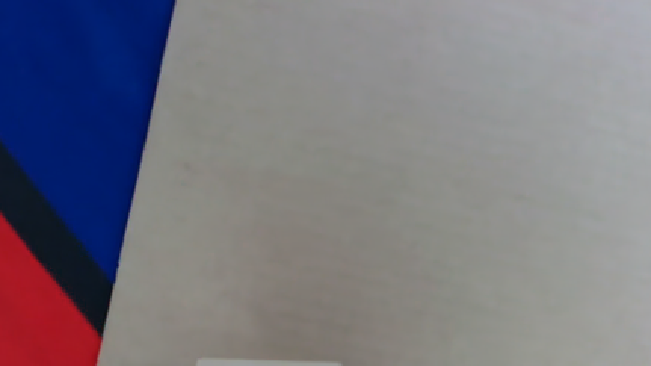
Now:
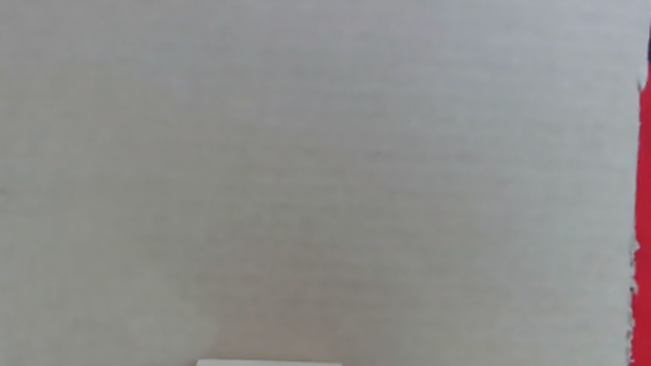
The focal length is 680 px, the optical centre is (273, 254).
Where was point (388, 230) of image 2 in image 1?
[515, 266]
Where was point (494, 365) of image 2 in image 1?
out of view
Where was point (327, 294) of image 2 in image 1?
[449, 311]
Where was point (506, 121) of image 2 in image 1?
[637, 190]
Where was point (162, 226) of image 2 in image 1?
[317, 223]
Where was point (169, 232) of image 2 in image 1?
[323, 229]
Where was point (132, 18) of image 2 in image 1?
[329, 35]
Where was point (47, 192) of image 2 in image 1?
[224, 174]
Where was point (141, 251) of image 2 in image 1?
[294, 242]
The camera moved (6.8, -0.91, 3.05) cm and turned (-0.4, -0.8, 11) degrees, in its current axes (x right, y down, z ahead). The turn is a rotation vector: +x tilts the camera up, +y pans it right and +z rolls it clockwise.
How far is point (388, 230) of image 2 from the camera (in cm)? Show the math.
In image 1: (515, 266)
Lens distortion: small
Without the rotation = (515, 266) rotated by (0.4, 0.8, -11) degrees = (523, 214)
Shift in x = 523 - 388 = 135 px
Pixels from centre = 523 - 273 = 250 px
Depth = (focal length * move right - pixels from centre * move ahead) / shift = (680 * 6.8 - 250 * 3.05) / 135 = (4624 - 762.5) / 135 = 3861.5 / 135 = 28.6 cm
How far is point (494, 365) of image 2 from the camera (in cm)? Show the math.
In image 1: out of view, so can't triangulate
Estimated depth: about 29.7 cm
